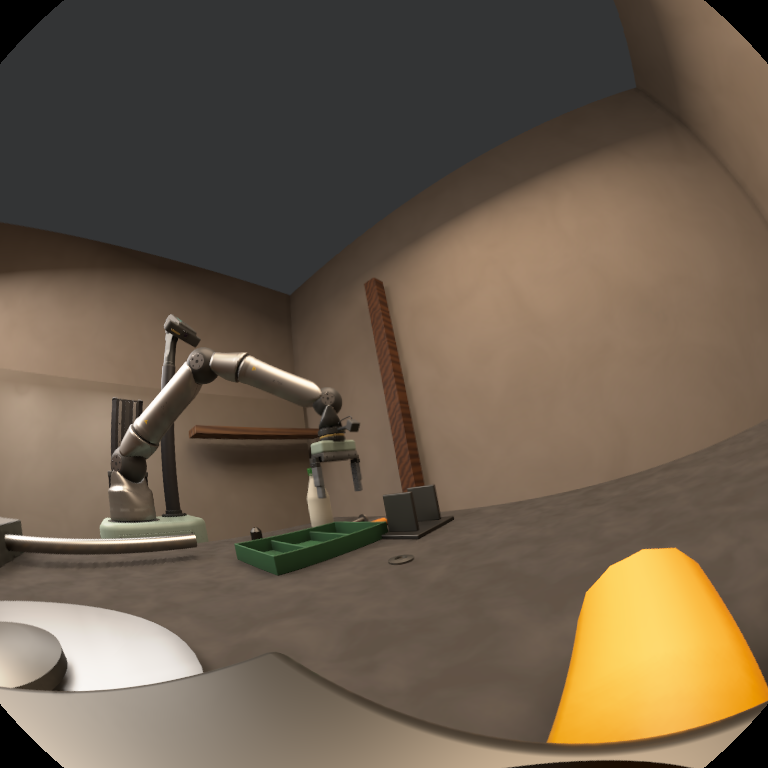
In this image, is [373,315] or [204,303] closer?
[373,315]

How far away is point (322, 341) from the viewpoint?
2.591 meters

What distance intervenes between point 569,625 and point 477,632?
0.057 metres

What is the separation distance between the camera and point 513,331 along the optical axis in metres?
1.525

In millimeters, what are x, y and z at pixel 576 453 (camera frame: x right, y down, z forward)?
(942, 340, 1241)

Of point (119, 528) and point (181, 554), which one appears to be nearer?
point (181, 554)

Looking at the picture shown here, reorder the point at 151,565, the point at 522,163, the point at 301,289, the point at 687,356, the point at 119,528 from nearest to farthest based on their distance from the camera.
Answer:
1. the point at 151,565
2. the point at 119,528
3. the point at 687,356
4. the point at 522,163
5. the point at 301,289

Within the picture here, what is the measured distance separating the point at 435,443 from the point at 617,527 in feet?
5.170

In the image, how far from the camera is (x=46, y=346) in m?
1.096

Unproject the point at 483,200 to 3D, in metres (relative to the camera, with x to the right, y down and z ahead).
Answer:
(0.667, -1.231, 1.687)

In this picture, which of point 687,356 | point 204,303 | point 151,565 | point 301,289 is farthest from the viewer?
point 301,289

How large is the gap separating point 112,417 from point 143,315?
5.193 ft

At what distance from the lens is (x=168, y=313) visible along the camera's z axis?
1.958m

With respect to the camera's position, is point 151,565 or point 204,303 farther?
point 204,303

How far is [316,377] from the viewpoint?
2.590 meters

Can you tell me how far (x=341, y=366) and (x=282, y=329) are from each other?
3.022ft

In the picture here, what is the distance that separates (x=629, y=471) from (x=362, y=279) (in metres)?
2.249

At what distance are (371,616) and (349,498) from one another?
2135 mm

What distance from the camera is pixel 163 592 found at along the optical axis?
21.5cm

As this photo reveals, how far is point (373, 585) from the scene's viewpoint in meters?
0.255

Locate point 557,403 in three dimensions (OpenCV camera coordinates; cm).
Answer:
(86.8, 9.8, 133.6)

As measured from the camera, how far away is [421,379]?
1.888 meters

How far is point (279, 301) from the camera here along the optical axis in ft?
9.642
